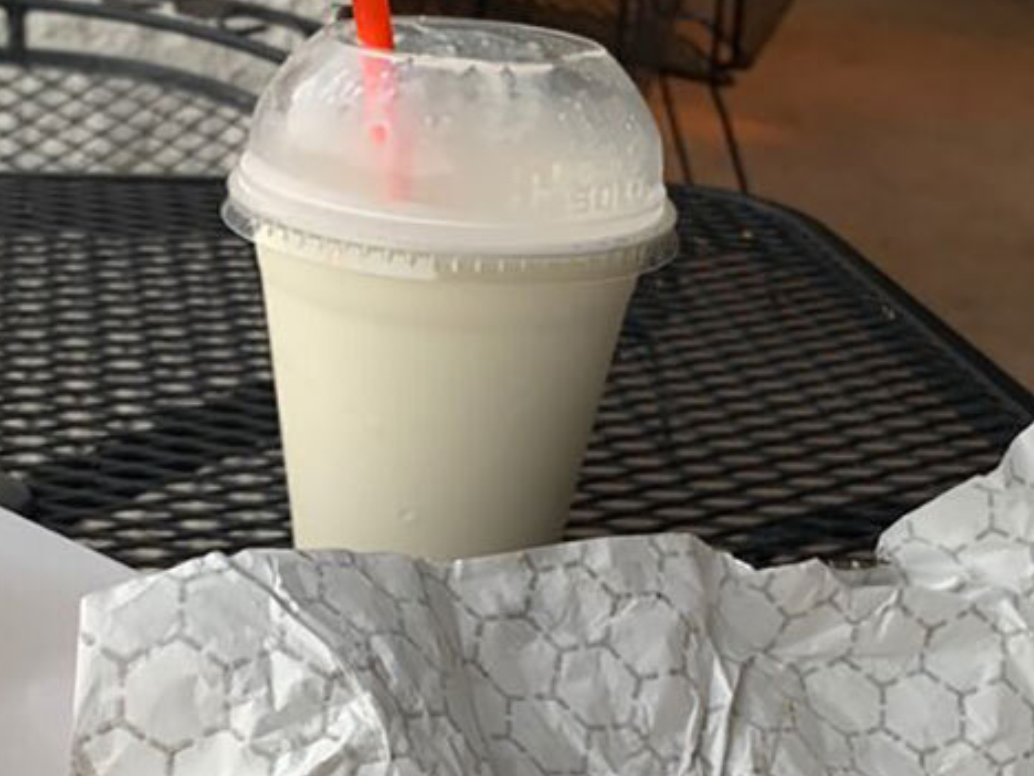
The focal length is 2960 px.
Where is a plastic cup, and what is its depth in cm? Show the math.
Location: (442, 275)
Opposite edges: (412, 549), (476, 25)
Size in pixels = √((476 - 412)² + (549 - 25)²) = 528 px
True size ≈ 12.3 cm
Depth = focal length · true size / size in pixels = 2960 · 12.3 / 528 = 69.0 cm
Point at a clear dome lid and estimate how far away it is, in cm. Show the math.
Location: (454, 151)
Opposite edges: (248, 142), (655, 158)
Size in pixels = √((655 - 248)² + (158 - 142)²) = 407 px
True size ≈ 9.4 cm
Depth = focal length · true size / size in pixels = 2960 · 9.4 / 407 = 68.4 cm
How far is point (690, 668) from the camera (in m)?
0.680
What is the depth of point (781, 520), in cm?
75.2
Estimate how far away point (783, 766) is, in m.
0.686
